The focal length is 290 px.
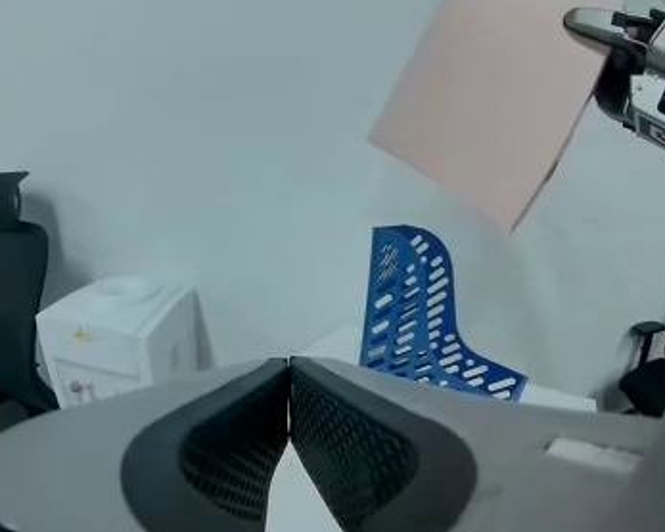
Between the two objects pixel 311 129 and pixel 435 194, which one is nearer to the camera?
pixel 311 129

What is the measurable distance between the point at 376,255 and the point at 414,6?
2.343 feet

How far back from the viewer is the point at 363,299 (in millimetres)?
843

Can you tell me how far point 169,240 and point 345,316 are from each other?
553 millimetres

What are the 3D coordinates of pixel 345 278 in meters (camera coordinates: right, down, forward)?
(0.038, 0.035, 0.819)

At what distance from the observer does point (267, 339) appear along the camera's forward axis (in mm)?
862

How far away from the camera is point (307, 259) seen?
2.603 feet

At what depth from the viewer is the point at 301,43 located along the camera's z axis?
0.61 m

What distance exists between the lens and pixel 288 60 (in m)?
0.62

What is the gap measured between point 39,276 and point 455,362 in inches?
38.68

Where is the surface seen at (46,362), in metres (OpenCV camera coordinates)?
(-0.673, 0.275, 0.512)

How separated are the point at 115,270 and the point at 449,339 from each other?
90.5 centimetres

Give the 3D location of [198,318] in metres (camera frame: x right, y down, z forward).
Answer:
(-0.397, 0.170, 0.825)

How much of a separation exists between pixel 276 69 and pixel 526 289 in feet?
3.34

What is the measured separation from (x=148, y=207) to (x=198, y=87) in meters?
0.37

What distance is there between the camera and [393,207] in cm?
77.0

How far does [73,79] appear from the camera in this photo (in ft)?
1.81

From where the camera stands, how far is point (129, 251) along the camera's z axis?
743mm

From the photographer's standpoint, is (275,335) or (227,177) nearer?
(227,177)

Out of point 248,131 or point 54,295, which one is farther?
point 54,295

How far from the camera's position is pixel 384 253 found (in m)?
0.48
